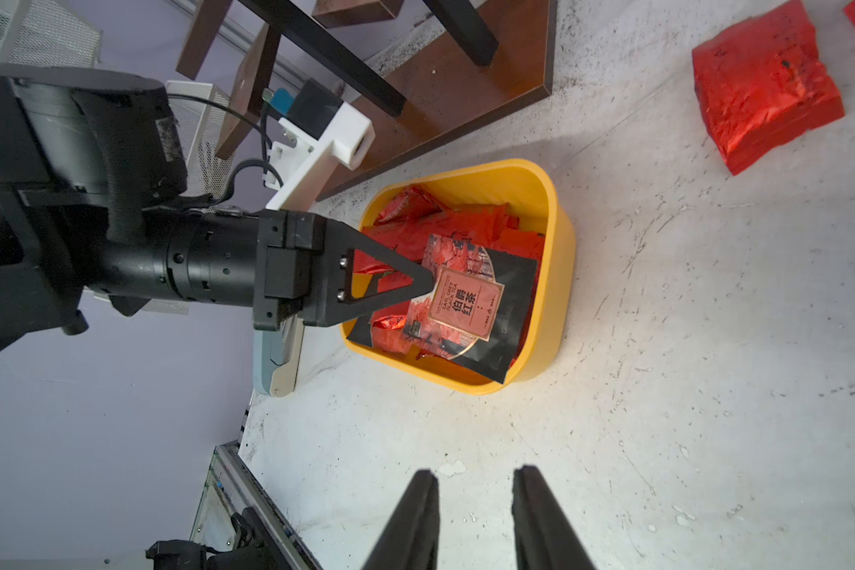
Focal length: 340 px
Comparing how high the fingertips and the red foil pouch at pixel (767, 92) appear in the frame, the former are lower.
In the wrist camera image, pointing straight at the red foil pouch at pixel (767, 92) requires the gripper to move up.
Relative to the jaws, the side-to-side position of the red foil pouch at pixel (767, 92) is 16.6 centimeters to the right.
